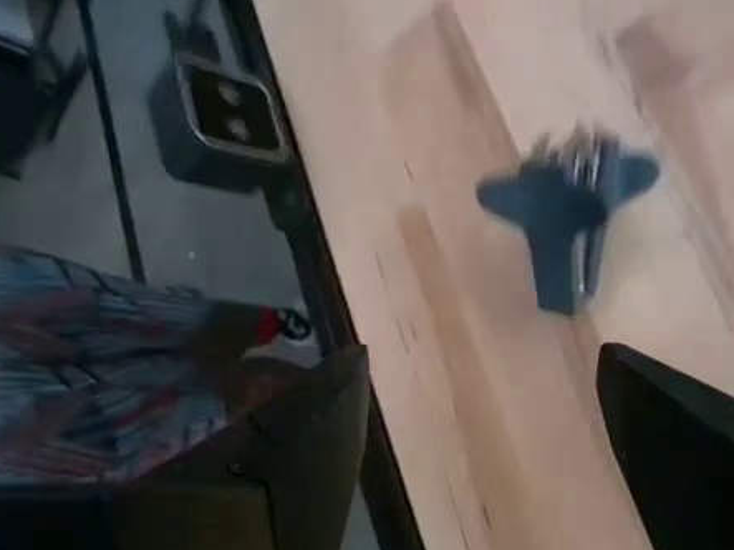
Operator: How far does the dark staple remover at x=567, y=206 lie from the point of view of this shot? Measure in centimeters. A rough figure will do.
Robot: 13 centimeters.
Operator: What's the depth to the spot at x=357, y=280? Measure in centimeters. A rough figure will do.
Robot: 23 centimeters.
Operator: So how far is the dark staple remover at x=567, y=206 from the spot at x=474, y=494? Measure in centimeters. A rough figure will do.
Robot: 11 centimeters.
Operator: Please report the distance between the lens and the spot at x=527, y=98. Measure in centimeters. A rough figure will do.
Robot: 18 centimeters.
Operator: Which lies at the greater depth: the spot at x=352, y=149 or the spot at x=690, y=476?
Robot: The spot at x=352, y=149.
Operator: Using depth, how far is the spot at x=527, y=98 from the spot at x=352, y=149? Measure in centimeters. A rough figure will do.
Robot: 8 centimeters.
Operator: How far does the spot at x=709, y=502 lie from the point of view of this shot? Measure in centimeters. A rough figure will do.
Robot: 6 centimeters.
